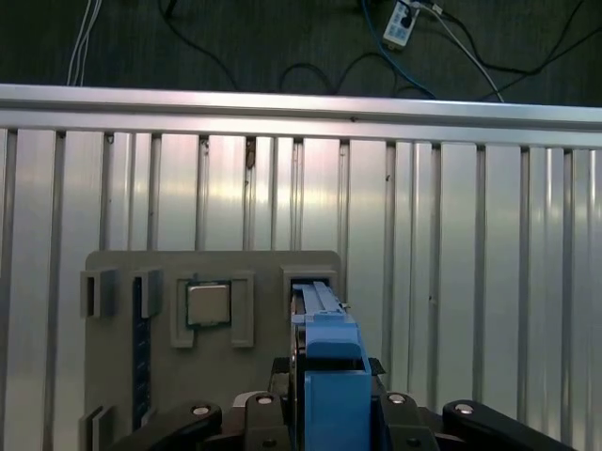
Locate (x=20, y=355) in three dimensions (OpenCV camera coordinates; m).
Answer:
(-0.230, 0.103, 0.303)

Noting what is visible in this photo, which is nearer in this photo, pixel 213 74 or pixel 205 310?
pixel 205 310

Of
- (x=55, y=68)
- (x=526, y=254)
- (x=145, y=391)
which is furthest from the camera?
(x=55, y=68)

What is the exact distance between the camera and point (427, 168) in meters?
0.322

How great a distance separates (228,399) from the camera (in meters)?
0.302

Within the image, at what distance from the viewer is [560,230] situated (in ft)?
1.065

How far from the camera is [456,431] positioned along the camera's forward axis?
109mm

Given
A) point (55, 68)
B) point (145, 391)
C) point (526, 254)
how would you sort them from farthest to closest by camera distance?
point (55, 68) → point (526, 254) → point (145, 391)

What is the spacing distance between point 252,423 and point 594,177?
0.370 meters

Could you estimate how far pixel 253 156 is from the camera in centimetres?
31.9

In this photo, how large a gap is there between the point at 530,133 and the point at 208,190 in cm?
28.4

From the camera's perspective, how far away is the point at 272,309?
30.4 centimetres

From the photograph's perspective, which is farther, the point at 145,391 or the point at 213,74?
the point at 213,74

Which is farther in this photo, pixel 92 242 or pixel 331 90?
pixel 331 90

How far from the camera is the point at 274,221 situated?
0.316 m

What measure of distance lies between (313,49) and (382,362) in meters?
1.095

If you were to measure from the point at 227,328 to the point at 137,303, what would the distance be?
0.071 metres

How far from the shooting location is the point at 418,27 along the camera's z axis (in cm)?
118.8

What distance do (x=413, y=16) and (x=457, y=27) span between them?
0.524 ft

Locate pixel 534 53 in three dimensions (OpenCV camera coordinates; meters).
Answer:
(0.773, -0.586, 1.210)

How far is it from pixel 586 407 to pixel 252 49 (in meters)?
1.178

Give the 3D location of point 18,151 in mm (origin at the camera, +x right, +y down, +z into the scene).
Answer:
(-236, -67, 309)

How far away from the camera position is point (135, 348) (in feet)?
0.922
